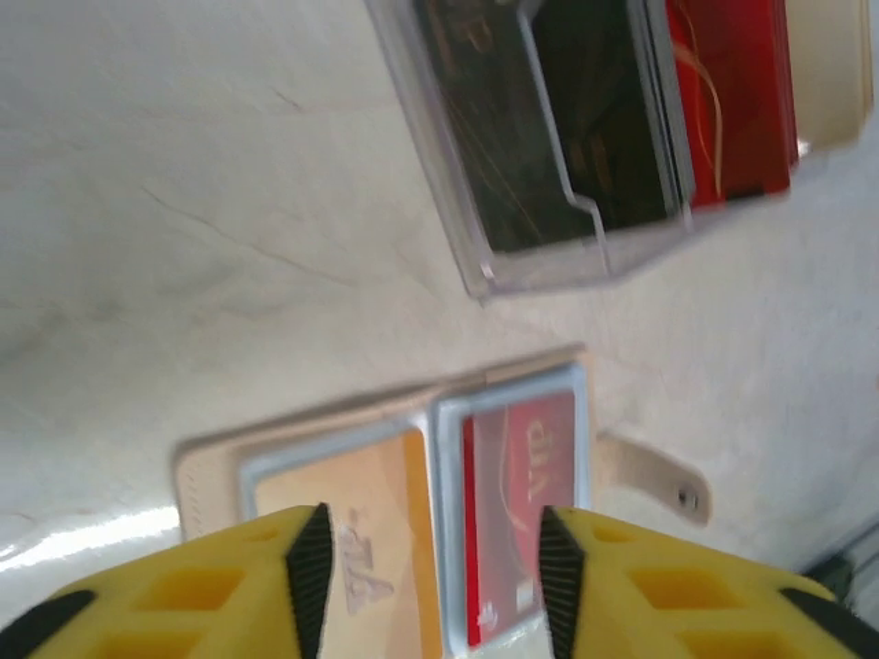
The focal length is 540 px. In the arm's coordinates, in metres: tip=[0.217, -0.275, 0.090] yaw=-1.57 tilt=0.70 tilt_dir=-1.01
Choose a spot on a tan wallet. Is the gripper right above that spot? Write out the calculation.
Tan wallet: pixel (206, 470)
Going straight down, the gripper lands at: (281, 434)
Offset right in the image ~ -0.020 m
Offset up in the image ~ -0.007 m
Image right, in the arm's axes = (cos(yaw), sin(yaw)) = (cos(-1.57), sin(-1.57)) = (0.001, -1.000)
Image up, in the arm's axes = (-sin(yaw), cos(yaw)) = (1.000, 0.001)
Move = offset right * image right + offset up * image up = -0.020 * (0.001, -1.000) + (-0.007) * (1.000, 0.001) = (-0.007, 0.020) m
Target = tip + move = (0.217, -0.275) + (-0.007, 0.020) = (0.210, -0.255) m
Distance to move = sqrt((-0.007)**2 + 0.020**2) = 0.021 m
Lined up (within 0.02 m)? 0.021 >= 0.02, so no
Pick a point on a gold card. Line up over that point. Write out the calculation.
Gold card: pixel (364, 519)
Going straight down, the gripper lands at: (281, 434)
Offset right in the image ~ 0.022 m
Offset up in the image ~ -0.028 m
Image right, in the arm's axes = (cos(yaw), sin(yaw)) = (cos(-1.57), sin(-1.57)) = (0.001, -1.000)
Image up, in the arm's axes = (-sin(yaw), cos(yaw)) = (1.000, 0.001)
Move = offset right * image right + offset up * image up = 0.022 * (0.001, -1.000) + (-0.028) * (1.000, 0.001) = (-0.028, -0.022) m
Target = tip + move = (0.217, -0.275) + (-0.028, -0.022) = (0.189, -0.297) m
Distance to move = sqrt((-0.028)**2 + (-0.022)**2) = 0.036 m
Lined up already (within 0.02 m)? 0.036 >= 0.02, so no
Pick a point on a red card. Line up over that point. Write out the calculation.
Red card: pixel (530, 501)
Going straight down, the gripper lands at: (281, 434)
Offset right in the image ~ 0.088 m
Offset up in the image ~ -0.039 m
Image right, in the arm's axes = (cos(yaw), sin(yaw)) = (cos(-1.57), sin(-1.57)) = (0.001, -1.000)
Image up, in the arm's axes = (-sin(yaw), cos(yaw)) = (1.000, 0.001)
Move = offset right * image right + offset up * image up = 0.088 * (0.001, -1.000) + (-0.039) * (1.000, 0.001) = (-0.039, -0.088) m
Target = tip + move = (0.217, -0.275) + (-0.039, -0.088) = (0.178, -0.363) m
Distance to move = sqrt((-0.039)**2 + (-0.088)**2) = 0.096 m
Lined up already (within 0.02 m)? 0.096 >= 0.02, so no
